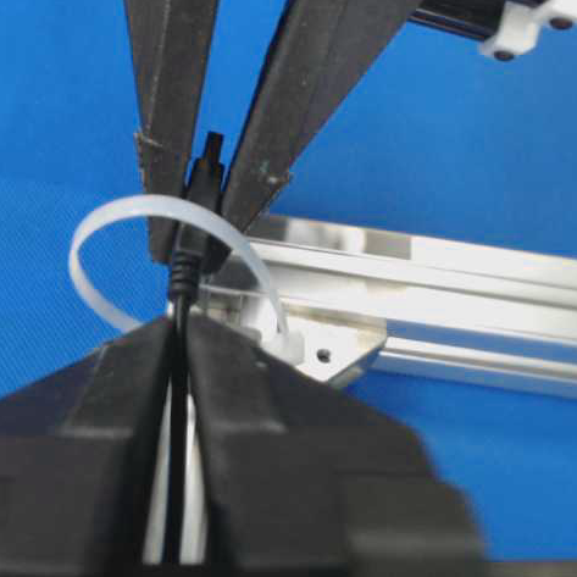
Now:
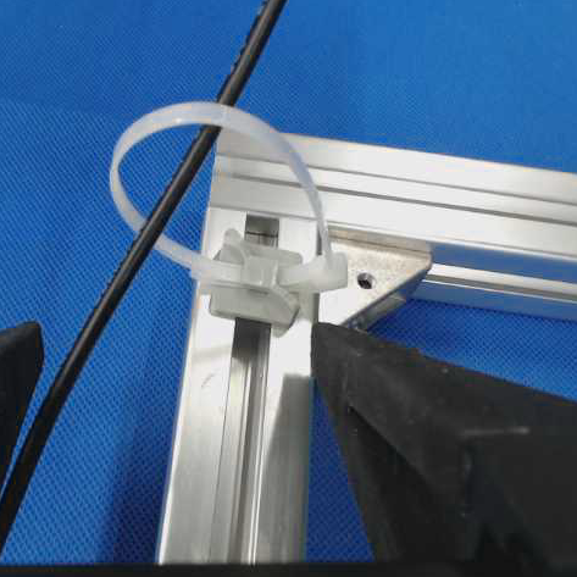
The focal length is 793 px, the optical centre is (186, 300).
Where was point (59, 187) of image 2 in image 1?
[30, 258]
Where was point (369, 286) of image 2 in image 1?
[327, 360]
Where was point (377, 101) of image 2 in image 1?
[340, 175]
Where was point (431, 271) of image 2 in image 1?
[388, 345]
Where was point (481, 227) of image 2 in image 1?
[435, 304]
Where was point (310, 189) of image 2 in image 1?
[265, 277]
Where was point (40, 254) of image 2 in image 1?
[11, 325]
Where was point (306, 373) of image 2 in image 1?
hidden
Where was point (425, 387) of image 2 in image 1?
on the gripper
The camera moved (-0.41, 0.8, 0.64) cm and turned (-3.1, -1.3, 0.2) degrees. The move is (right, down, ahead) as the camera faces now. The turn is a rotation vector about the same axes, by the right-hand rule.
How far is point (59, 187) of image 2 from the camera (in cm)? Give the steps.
Same point in image 1: (30, 258)
Lens distortion: small
With the camera's turn undone = (30, 258) rotated by (3.1, 1.3, -0.2) degrees = (48, 216)
Parallax in y = 216 - 187 = 29 px
Pixels from centre = 216 - 300 = -84 px
Depth = (focal length · move down - pixels from centre · move ahead) / parallax = (793 · 0.8 - (-84) · 0.64) / 29 = (634.4 - (-53.76)) / 29 = 688.16 / 29 = 23.7 cm
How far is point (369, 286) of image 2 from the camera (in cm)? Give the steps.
Same point in image 1: (327, 360)
Lens distortion: small
With the camera's turn undone = (327, 360) rotated by (3.1, 1.3, -0.2) degrees = (345, 317)
Parallax in y = 317 - 286 = 31 px
Pixels from centre = 317 - 300 = 17 px
Depth = (focal length · move down - pixels from centre · move ahead) / parallax = (793 · 0.8 - 17 · 0.64) / 31 = (634.4 - 10.88) / 31 = 623.52 / 31 = 20.1 cm
